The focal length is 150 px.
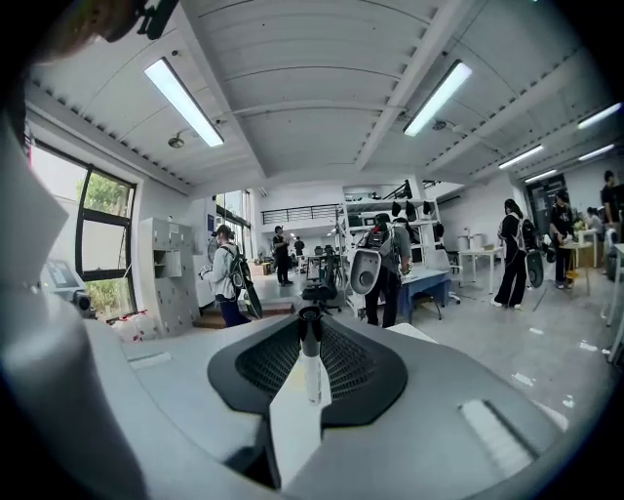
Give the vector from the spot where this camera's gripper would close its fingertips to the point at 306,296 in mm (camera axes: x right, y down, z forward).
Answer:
(-84, 777, 2192)

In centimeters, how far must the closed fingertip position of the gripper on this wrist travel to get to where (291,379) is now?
44.0

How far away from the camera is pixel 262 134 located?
1.785 m

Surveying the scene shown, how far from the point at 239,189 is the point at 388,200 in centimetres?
290.8

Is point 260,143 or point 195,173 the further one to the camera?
point 195,173

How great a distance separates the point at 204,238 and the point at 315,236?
3.242 metres

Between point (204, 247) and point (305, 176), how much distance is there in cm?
302.9

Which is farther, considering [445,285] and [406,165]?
[406,165]

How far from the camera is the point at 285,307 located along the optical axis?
101.55 inches

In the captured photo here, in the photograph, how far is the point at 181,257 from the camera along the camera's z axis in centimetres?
208.2

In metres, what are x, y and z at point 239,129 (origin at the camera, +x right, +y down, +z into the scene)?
(-0.892, -1.414, 1.421)

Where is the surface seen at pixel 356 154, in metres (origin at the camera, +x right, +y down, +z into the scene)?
(0.855, -1.748, 2.539)

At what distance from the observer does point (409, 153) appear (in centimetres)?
241.6

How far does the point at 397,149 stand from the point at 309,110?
1889 millimetres

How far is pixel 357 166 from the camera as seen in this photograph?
9.085 feet

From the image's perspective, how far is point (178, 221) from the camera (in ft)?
8.123

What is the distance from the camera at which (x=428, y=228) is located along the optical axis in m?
2.737

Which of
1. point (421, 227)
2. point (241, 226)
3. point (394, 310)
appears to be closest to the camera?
point (394, 310)

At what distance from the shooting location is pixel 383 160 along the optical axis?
107.40 inches

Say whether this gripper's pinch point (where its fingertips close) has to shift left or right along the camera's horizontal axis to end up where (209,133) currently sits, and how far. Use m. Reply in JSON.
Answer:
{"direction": "left", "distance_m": 1.126}

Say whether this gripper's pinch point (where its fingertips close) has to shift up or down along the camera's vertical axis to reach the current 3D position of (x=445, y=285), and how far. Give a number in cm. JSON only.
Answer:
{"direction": "down", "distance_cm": 46.2}

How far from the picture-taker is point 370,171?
9.311ft

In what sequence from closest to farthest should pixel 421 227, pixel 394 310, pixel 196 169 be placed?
1. pixel 394 310
2. pixel 196 169
3. pixel 421 227

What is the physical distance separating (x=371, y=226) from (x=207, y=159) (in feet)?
10.104

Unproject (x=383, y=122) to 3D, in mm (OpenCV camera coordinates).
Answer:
(973, -1667, 1547)

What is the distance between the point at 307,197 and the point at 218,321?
4070 millimetres

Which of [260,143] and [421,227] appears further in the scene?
[421,227]
